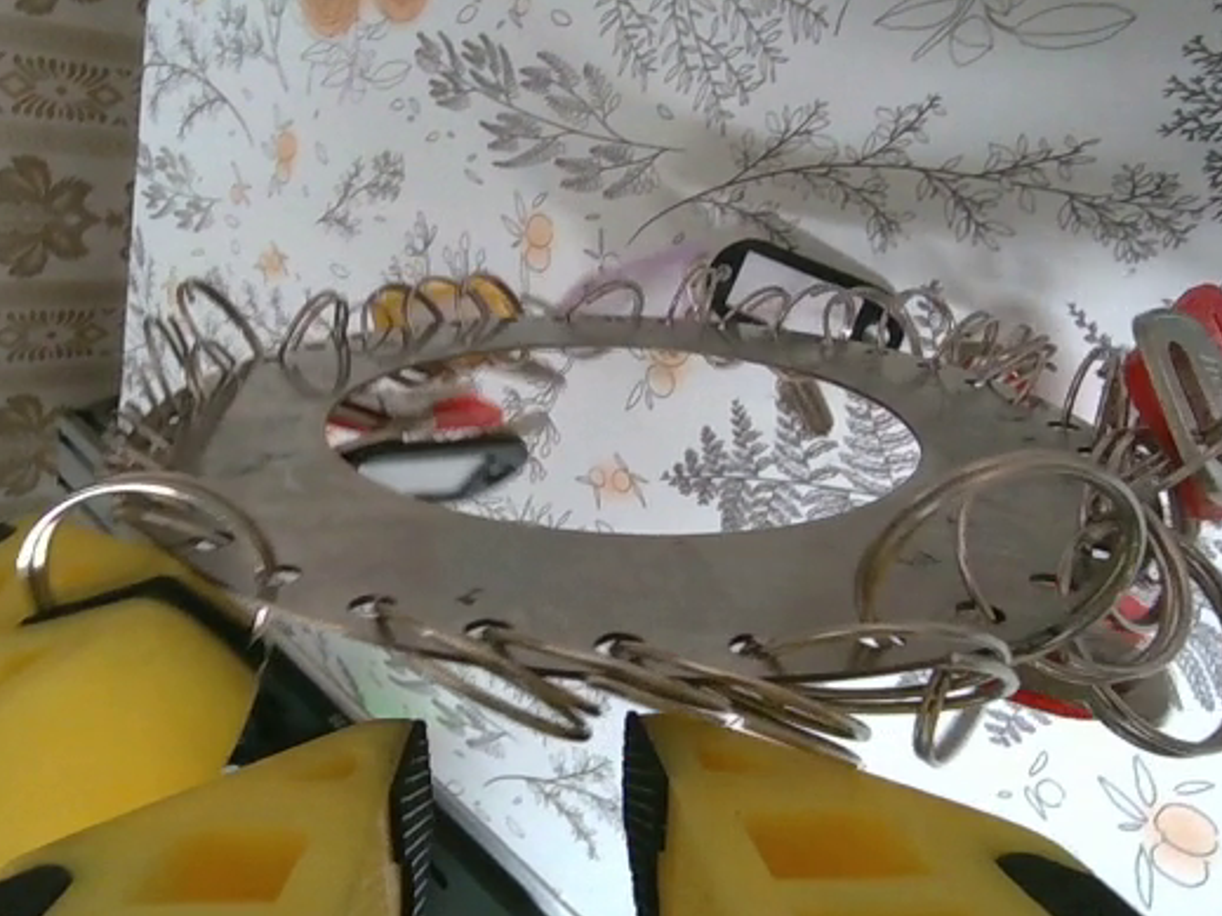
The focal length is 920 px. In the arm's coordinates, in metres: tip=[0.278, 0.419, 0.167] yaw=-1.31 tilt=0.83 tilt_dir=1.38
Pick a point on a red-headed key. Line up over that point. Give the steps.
Red-headed key: at (1216, 326)
Spot straight below the gripper: (1002, 507)
Gap right in the image ≈ 0.037 m
Gap up in the image ≈ 0.040 m
Image right, in the arm's axes = (cos(yaw), sin(yaw)) = (cos(-1.31), sin(-1.31)) = (0.258, -0.966)
Image up, in the arm's axes = (-sin(yaw), cos(yaw)) = (0.966, 0.258)
Move = gap right × image right + gap up × image up = 0.037 × (0.258, -0.966) + 0.040 × (0.966, 0.258) = (0.048, -0.025) m
New position = tip + move = (0.278, 0.419) + (0.048, -0.025) = (0.326, 0.394) m
Distance to move = √(0.048² + (-0.025)²) = 0.054 m
Lined up before moving (within 0.02 m)? 0.054 ≥ 0.02, so no
